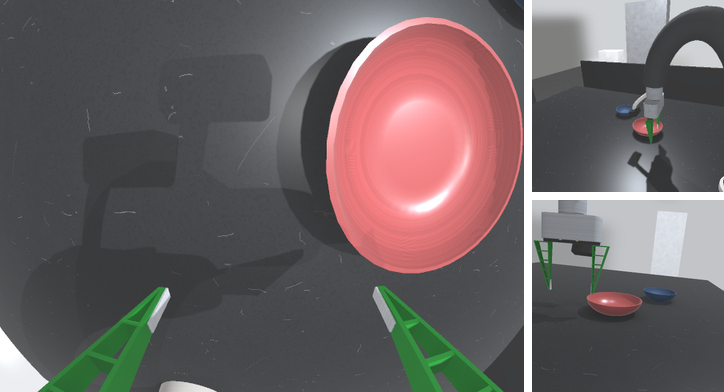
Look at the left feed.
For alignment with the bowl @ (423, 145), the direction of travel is right.
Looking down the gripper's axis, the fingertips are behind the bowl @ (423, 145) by 5 centimetres.
